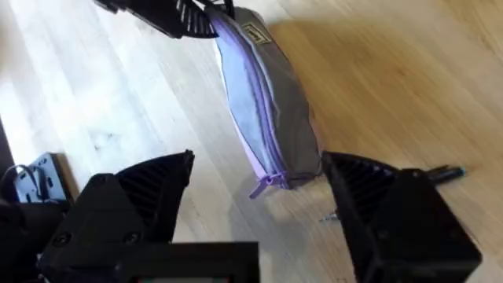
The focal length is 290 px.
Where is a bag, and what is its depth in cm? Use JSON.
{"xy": [268, 103], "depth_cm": 25.5}
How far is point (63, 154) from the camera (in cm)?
41.5
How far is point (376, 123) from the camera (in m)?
0.313
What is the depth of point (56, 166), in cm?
40.4
